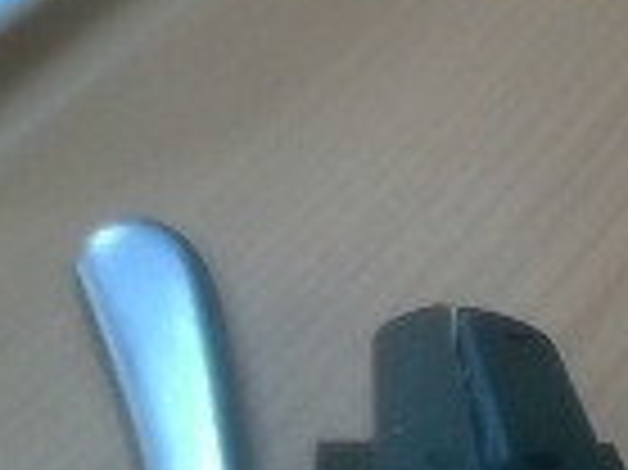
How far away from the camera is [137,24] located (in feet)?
0.557

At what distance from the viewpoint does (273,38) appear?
0.555 ft

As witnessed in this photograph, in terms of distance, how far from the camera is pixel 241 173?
0.512 ft

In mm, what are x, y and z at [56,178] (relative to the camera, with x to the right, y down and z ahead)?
(-40, -8, 156)

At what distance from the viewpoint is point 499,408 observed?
0.272 feet

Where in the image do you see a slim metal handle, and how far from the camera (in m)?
[155,377], 0.138 m

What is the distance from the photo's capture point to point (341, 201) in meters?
0.154

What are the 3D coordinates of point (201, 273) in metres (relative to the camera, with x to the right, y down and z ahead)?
(-0.017, 0.006, 0.147)

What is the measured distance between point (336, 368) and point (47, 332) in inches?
1.66

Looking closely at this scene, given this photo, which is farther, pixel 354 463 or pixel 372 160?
pixel 372 160

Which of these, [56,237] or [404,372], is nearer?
[404,372]

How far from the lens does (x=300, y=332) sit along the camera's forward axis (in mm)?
143

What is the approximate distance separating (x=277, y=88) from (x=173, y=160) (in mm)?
21

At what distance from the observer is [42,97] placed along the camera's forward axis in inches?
6.40

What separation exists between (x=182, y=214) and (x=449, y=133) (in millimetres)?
45

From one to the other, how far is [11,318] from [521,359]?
0.083 m

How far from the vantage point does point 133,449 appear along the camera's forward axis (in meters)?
0.135

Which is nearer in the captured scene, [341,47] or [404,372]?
[404,372]
